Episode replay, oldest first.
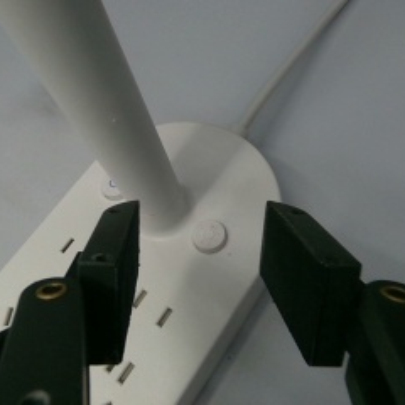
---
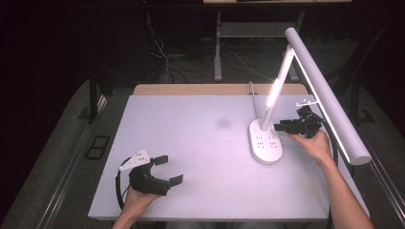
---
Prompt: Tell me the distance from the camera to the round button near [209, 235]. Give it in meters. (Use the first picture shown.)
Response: 0.149 m.

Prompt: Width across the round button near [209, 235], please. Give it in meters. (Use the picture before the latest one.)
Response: 0.014 m.

